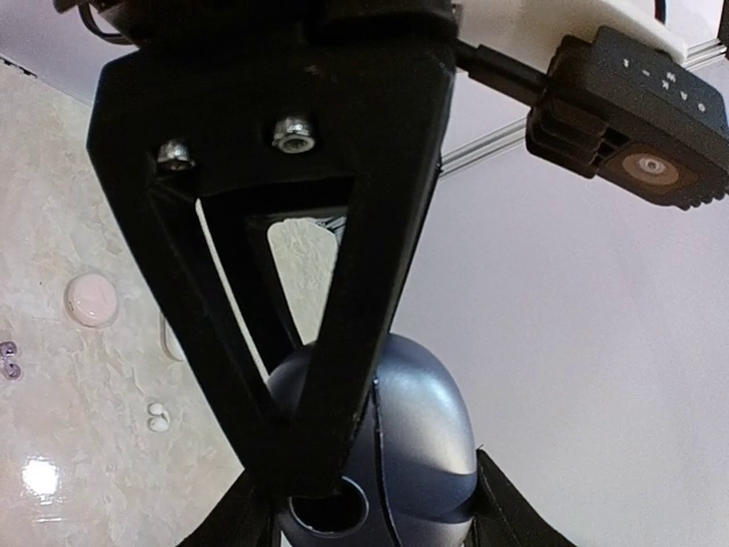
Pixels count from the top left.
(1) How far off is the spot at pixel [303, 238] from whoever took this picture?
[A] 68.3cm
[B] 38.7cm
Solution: A
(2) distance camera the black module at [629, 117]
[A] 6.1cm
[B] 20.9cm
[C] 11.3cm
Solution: A
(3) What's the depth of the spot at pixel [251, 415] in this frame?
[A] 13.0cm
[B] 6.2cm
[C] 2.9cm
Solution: B
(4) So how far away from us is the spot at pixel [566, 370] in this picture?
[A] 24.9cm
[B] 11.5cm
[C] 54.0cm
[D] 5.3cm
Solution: C
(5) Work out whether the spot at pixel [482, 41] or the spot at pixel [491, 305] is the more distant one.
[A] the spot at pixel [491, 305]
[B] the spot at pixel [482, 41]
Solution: A
